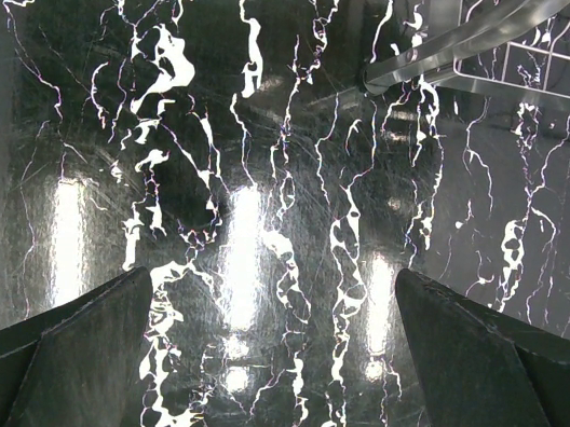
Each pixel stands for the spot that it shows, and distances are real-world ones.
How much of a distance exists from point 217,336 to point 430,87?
25.0cm

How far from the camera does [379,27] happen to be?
0.31m

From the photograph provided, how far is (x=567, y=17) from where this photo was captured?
1.193 ft

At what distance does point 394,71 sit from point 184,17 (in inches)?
5.51

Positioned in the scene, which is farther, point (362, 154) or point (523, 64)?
point (523, 64)

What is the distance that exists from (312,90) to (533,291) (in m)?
0.28

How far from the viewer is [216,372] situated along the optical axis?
0.993ft

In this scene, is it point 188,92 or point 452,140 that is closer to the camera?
point 188,92

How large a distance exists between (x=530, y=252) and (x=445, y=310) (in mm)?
327

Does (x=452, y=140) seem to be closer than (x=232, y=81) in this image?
No

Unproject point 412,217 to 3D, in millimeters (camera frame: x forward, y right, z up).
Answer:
(338, 103, -3)

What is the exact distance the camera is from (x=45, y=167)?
0.843ft

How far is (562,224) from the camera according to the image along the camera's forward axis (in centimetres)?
38.6

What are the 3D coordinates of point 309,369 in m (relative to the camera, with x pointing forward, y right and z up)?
(0.325, 0.019, -0.122)

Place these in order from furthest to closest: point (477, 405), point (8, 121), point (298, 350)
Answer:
point (298, 350)
point (8, 121)
point (477, 405)

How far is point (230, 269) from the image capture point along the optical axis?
298 millimetres

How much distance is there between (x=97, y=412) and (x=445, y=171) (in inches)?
12.22

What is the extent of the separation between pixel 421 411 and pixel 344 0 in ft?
1.11

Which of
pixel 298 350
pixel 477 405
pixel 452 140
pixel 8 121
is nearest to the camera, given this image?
pixel 477 405

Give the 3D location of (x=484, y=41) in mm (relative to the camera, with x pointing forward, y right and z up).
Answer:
(205, 97, 83)

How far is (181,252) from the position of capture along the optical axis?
0.941 ft

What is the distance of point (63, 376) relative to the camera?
3.35 inches

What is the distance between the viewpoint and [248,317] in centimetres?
30.6
